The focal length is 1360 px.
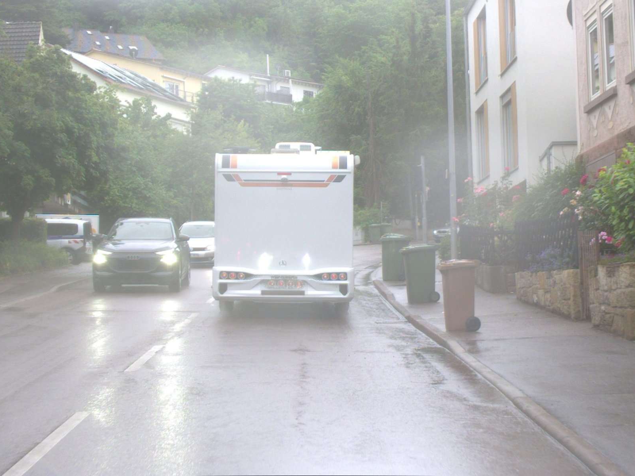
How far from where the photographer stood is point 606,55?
85.6 feet

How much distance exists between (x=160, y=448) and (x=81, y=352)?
718cm

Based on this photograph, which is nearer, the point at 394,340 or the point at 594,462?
the point at 594,462

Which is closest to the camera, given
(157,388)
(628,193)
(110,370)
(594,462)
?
(594,462)

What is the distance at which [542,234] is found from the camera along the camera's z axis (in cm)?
2158

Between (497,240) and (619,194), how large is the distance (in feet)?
33.3

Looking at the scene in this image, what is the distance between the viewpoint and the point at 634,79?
23324mm

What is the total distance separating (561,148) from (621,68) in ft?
24.1

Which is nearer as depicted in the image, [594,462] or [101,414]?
[594,462]

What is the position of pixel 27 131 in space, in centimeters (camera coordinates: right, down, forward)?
(-726, -264, 3395)

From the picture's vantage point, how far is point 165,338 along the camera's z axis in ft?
59.6

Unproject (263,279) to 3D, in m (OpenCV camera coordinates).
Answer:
(-0.83, 0.63, 20.95)

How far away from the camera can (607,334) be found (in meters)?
16.7

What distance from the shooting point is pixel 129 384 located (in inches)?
508

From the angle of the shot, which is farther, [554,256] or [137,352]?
[554,256]

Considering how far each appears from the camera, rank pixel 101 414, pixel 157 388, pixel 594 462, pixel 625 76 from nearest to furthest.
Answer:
pixel 594 462 < pixel 101 414 < pixel 157 388 < pixel 625 76

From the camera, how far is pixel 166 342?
17326 mm

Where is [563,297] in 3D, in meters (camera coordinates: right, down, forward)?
(3.59, 0.86, 19.89)

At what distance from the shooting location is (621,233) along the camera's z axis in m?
19.4

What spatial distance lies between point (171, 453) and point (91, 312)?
1422 centimetres

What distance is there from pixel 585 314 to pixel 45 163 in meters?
18.8

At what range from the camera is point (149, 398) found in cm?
1182

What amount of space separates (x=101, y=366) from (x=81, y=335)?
4327 millimetres
